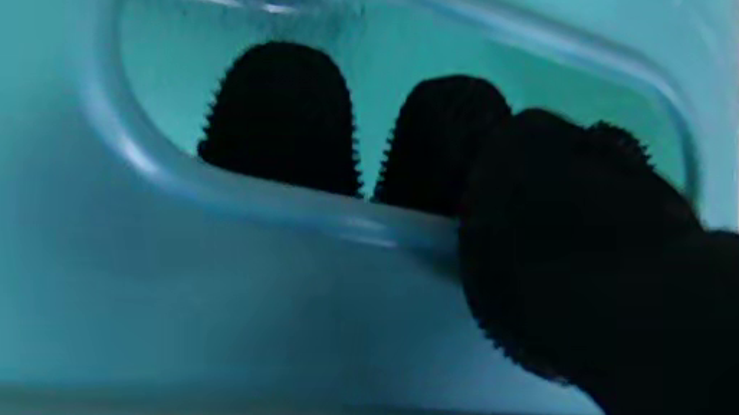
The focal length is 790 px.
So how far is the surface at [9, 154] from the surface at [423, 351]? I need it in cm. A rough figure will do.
5
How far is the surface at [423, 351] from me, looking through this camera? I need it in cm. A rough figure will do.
9
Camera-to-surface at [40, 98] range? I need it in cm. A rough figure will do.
8
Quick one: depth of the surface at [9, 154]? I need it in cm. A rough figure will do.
8
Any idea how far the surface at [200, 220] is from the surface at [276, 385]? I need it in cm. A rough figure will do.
2
